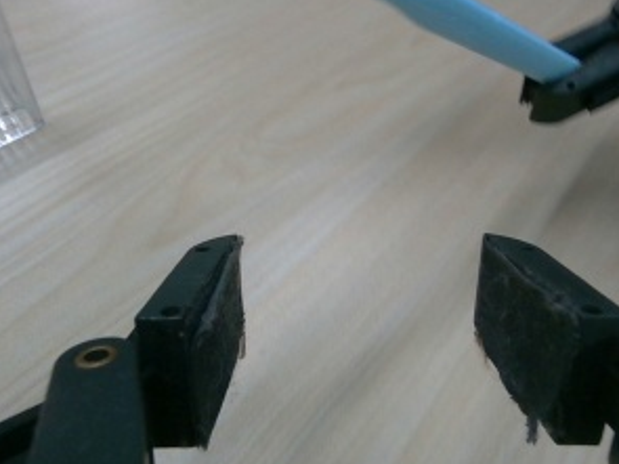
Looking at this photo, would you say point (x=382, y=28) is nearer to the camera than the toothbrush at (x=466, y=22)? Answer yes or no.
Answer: No
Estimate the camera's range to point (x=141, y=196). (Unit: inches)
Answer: The depth is 9 inches.
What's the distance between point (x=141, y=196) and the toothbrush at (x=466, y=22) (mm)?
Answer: approx 162 millimeters
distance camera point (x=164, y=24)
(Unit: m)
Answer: Estimated at 0.32 meters.
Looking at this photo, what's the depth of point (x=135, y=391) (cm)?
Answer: Looks like 6 centimeters.
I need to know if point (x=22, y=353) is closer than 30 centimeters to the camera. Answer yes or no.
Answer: Yes
